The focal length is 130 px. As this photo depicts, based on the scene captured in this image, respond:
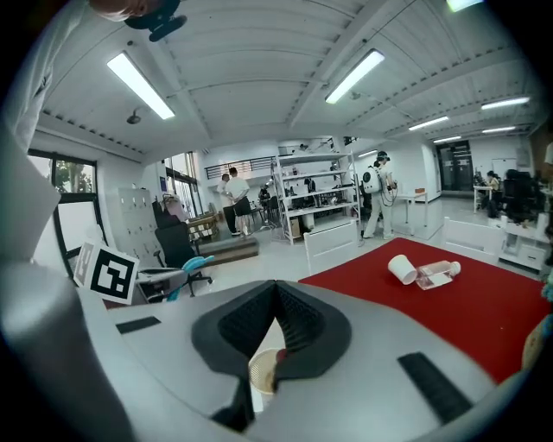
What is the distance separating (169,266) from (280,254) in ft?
5.999

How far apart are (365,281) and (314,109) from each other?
10.916 ft

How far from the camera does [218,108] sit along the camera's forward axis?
70.34 inches

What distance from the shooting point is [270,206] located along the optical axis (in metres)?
4.342

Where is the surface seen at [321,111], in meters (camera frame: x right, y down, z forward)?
(1.015, -2.473, 2.445)

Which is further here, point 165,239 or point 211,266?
point 211,266

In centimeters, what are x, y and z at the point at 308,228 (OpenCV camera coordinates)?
(67.8, 23.6, 290.3)

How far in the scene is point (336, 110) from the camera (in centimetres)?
240.4

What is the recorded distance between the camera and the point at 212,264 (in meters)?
2.339

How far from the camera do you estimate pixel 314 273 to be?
70.6 centimetres

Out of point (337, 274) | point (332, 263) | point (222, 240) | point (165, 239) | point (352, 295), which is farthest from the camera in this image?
point (222, 240)

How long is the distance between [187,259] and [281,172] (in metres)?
2.269

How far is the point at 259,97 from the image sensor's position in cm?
178.7

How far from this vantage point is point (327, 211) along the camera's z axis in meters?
3.563

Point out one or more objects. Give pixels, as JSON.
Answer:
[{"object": "bottle", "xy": [436, 274]}, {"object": "cup", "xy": [402, 268]}]

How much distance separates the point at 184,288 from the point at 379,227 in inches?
161.23

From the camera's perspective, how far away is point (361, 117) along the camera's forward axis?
256.4 cm

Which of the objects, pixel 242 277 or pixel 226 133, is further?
pixel 226 133
